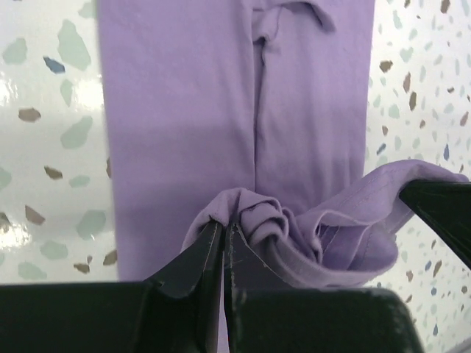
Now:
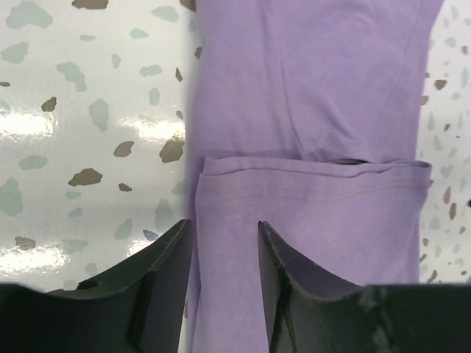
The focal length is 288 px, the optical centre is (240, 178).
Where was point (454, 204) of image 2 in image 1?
[414, 94]
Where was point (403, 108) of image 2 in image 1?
out of view
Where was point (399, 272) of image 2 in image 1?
[357, 155]
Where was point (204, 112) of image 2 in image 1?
out of view
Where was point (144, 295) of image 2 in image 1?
on the gripper
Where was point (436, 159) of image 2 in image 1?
[395, 38]
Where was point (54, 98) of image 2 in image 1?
out of view
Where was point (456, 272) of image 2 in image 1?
hidden
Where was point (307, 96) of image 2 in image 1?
out of view
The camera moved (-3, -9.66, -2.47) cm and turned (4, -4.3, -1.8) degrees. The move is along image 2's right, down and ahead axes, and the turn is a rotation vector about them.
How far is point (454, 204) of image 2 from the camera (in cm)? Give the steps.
Match in image 1: (414, 94)
Lens distortion: small
Corrected for the turn = (414, 94) rotated by (-4, 4.3, 1.8) degrees = (444, 118)
Disparity in y = 118 - 204 = -86 px
Pixels from centre = 118 - 178 = -60 px
Depth = (focal length * move down - pixels from centre * move ahead) / disparity = (288 * (-9.66) - (-60) * (-2.47)) / (-86) = (-2782.08 - 148.2) / (-86) = -2930.28 / (-86) = 34.1 cm
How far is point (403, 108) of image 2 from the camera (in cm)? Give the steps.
Match in image 1: out of view, so can't triangulate
Depth ≈ 28.2 cm
